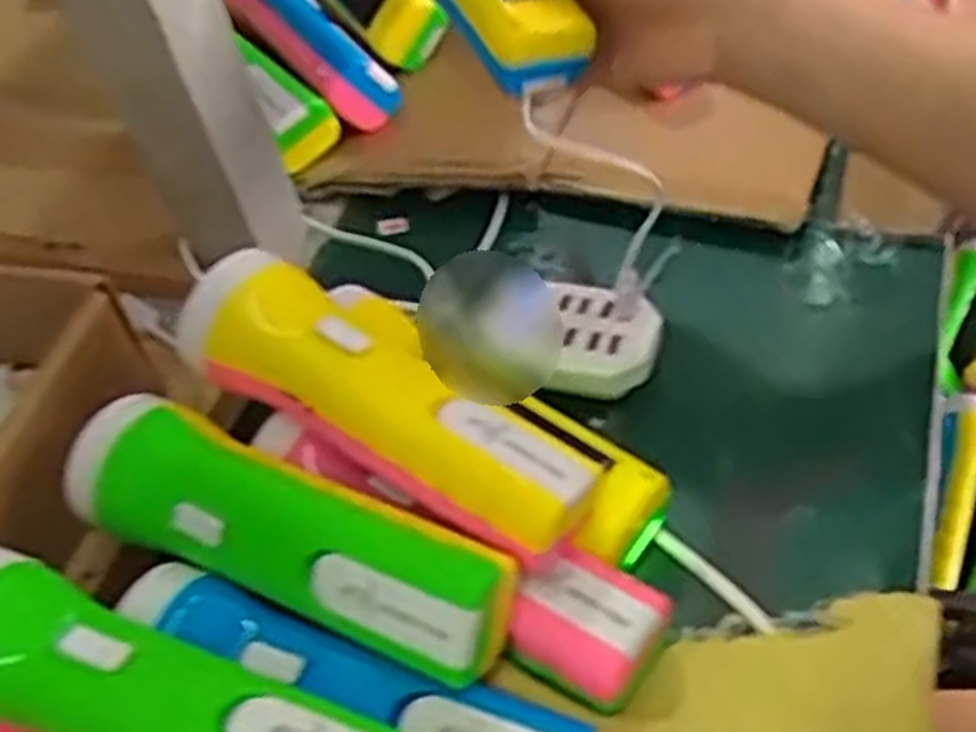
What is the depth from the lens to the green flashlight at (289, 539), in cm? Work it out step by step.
Edges: (72, 443), (504, 641)
Real span parallel to the image plane ≈ 16.1 cm
Span in the image = √((504 − 72)² + (641 − 443)²) = 475 px
Focal length ≈ 1120 px
Depth = focal length × real span / span in the image = 1120 × 16.1 / 475 = 38.0 cm
